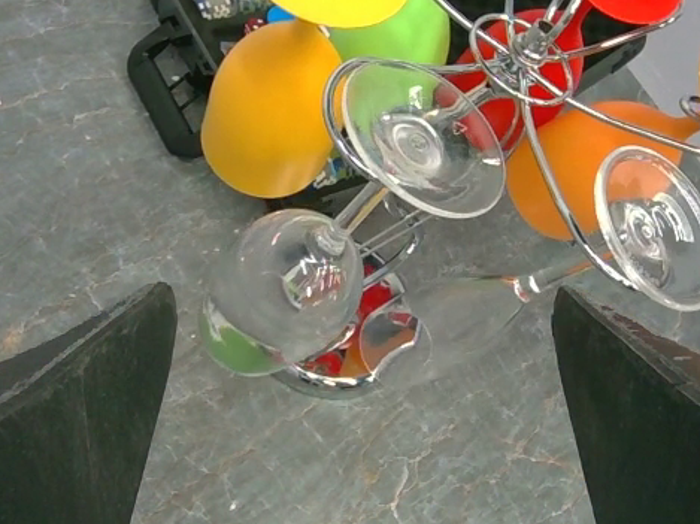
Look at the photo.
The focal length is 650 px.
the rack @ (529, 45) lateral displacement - right 74mm
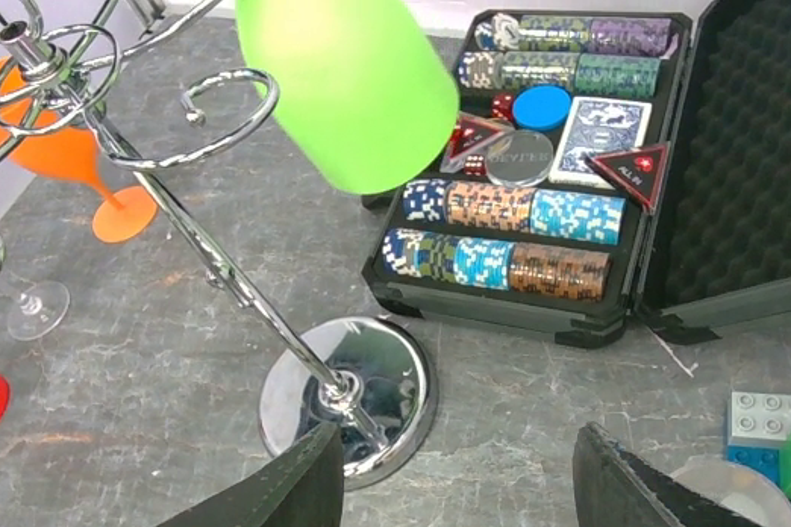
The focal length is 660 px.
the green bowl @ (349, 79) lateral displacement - left 47mm
